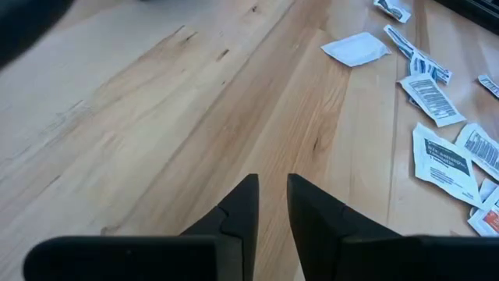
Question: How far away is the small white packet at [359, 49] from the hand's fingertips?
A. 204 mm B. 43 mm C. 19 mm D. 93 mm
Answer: A

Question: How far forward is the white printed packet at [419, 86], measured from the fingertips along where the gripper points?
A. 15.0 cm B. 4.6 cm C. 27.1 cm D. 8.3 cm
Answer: A

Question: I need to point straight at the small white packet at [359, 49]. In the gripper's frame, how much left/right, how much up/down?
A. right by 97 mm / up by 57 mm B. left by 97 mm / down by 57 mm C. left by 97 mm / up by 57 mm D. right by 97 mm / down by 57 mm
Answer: A

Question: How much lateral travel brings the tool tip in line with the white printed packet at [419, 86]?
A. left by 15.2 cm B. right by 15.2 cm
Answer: B

